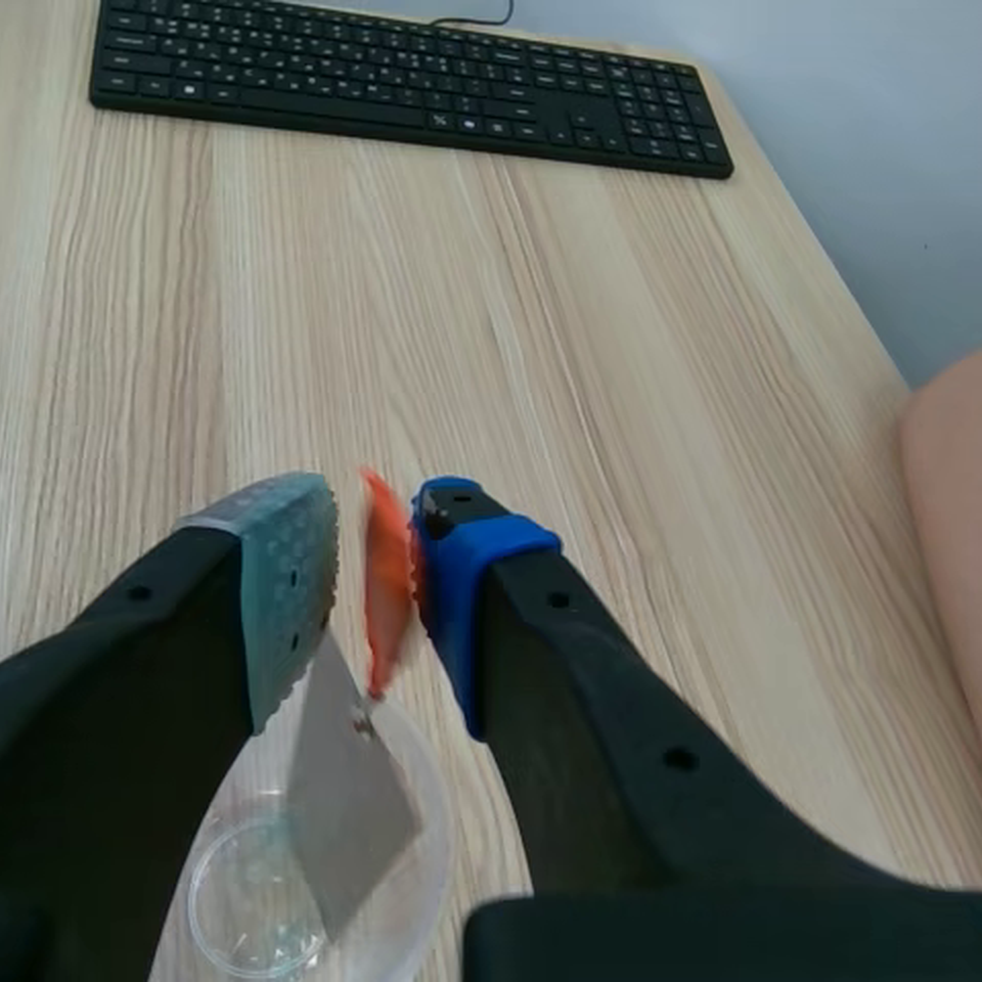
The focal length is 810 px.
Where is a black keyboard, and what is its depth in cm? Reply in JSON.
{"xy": [258, 62], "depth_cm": 48.7}
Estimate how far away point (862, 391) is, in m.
0.463
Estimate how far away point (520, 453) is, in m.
0.384
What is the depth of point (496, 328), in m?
0.426
